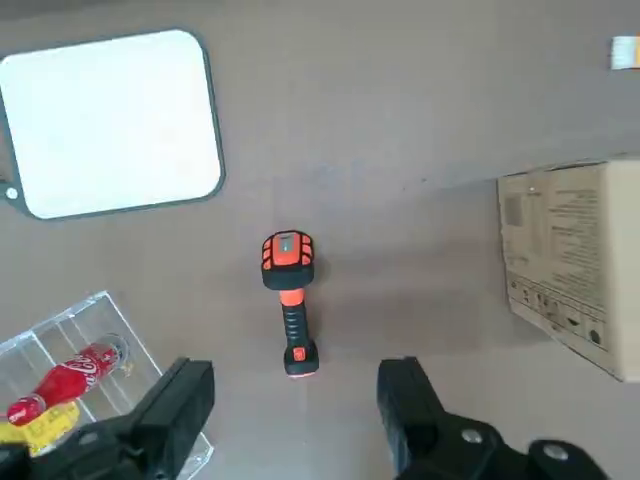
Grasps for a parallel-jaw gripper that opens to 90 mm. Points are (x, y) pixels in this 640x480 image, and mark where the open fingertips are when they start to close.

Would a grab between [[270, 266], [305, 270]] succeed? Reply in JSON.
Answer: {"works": false, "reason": "too_narrow"}

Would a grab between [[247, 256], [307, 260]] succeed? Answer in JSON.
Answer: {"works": false, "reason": "finger_hits_object"}

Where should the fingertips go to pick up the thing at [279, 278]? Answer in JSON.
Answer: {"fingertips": [[255, 265], [320, 256]]}

